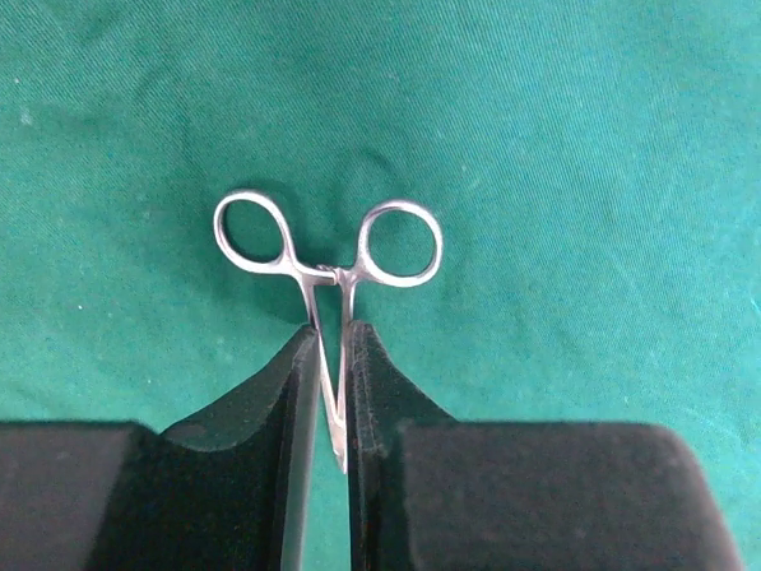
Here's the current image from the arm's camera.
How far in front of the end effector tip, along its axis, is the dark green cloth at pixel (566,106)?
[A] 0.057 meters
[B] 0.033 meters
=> [B]
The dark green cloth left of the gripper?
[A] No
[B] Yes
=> [A]
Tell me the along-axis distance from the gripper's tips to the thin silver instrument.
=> 0.010 meters
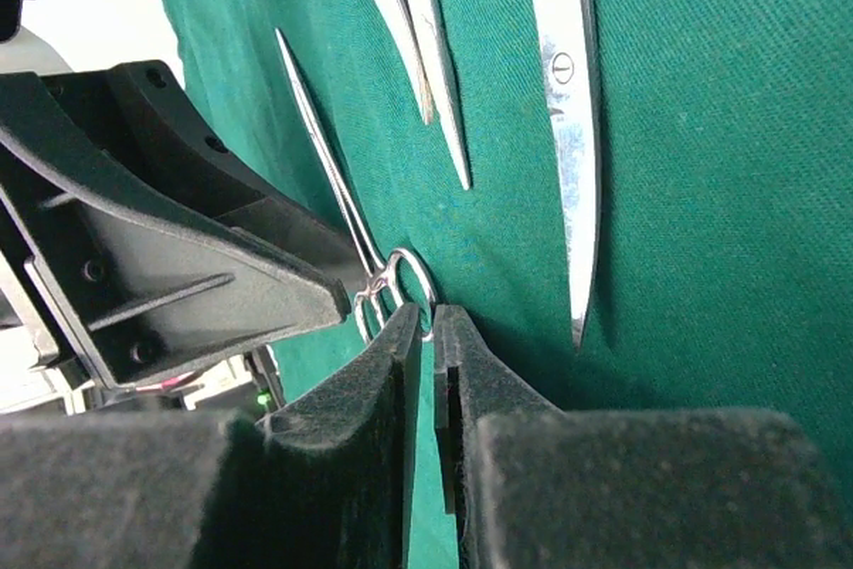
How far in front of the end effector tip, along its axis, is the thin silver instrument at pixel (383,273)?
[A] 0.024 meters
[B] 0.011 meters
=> [A]
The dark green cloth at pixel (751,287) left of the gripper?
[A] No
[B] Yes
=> [A]
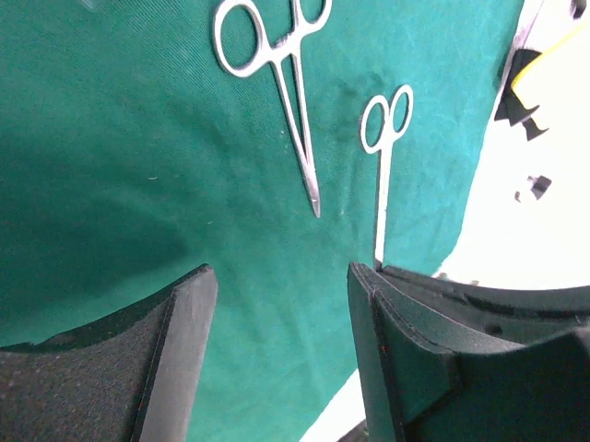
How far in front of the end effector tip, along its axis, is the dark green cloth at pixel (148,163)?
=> 0.014 meters
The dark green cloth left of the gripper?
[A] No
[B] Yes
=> [B]
